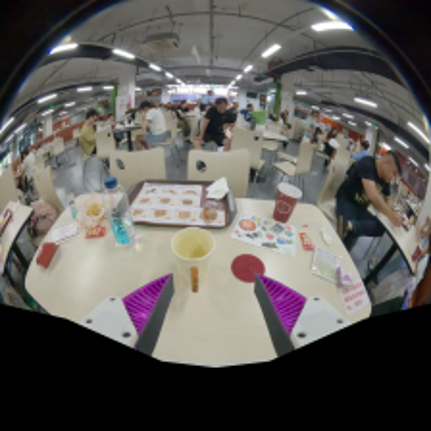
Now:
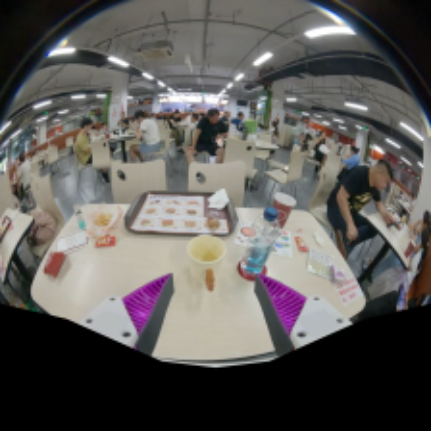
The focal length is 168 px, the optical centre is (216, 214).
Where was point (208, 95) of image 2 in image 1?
[218, 86]
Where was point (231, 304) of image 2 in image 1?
[220, 308]
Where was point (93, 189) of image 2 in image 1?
[98, 179]
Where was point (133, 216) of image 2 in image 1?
[126, 206]
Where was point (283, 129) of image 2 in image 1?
[293, 122]
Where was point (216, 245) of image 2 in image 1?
[205, 238]
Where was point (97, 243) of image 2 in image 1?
[87, 233]
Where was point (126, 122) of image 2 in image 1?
[131, 112]
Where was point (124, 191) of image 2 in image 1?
[123, 180]
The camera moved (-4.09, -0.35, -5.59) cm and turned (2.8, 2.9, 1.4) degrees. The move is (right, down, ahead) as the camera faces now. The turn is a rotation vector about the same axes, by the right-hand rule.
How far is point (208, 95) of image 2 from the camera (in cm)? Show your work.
In image 1: (218, 86)
Lens distortion: too large to triangulate
Depth ≈ 639.9 cm
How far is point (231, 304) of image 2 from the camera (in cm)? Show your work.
In image 1: (220, 308)
Lens distortion: too large to triangulate
Depth ≈ 37.4 cm
